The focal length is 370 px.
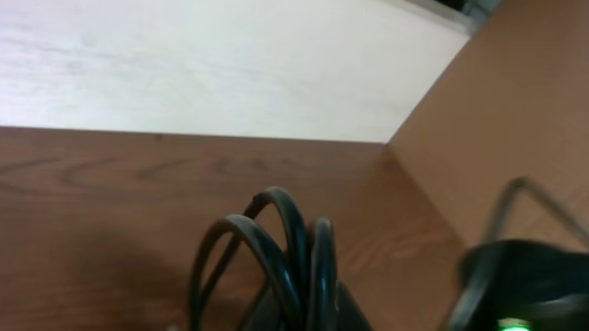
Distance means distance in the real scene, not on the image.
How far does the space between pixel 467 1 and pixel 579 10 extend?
27.5 centimetres

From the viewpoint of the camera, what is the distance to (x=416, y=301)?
2.199ft

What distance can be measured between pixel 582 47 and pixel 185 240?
83.3 cm

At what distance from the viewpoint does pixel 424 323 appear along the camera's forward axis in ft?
2.096

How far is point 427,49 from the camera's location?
34.03 inches

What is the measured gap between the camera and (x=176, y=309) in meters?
0.474

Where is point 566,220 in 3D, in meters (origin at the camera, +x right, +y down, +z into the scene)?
(0.556, 0.113, 0.725)

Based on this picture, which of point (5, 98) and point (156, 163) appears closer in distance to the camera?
point (5, 98)

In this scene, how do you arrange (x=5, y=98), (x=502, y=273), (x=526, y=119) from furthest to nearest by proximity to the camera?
(x=526, y=119) > (x=5, y=98) > (x=502, y=273)

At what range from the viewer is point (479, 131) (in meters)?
0.872

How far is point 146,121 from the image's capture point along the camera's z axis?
66.5 cm

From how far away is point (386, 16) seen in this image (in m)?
0.737

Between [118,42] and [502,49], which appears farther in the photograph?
[502,49]

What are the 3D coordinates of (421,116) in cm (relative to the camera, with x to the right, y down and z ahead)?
(34.9, -13.3, 100.3)

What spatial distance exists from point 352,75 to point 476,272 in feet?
2.251

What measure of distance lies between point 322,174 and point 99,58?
1.560 ft

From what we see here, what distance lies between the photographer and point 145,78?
1.987ft

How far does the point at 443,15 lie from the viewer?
820mm

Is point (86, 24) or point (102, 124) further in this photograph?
point (102, 124)

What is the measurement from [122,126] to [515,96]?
0.814 metres

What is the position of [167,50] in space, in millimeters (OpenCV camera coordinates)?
(-198, -178, 588)

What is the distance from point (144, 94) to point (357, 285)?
48.5cm

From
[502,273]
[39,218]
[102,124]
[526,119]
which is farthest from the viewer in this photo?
[526,119]
